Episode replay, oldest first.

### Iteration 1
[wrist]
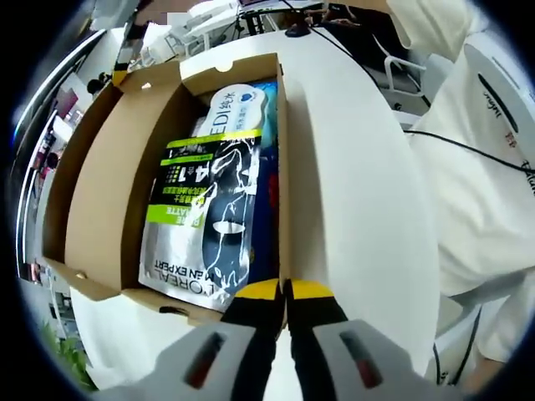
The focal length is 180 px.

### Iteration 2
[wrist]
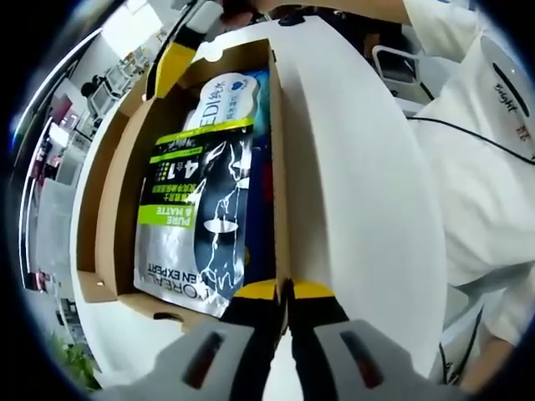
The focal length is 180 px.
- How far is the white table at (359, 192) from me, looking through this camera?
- 17.2 cm
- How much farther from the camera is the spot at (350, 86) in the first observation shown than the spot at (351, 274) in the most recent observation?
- 10.0 cm
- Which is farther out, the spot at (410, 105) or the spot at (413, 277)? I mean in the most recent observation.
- The spot at (410, 105)
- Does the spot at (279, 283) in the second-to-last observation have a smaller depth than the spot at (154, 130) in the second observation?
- Yes
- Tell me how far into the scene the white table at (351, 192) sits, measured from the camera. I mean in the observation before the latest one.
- 19.1 cm
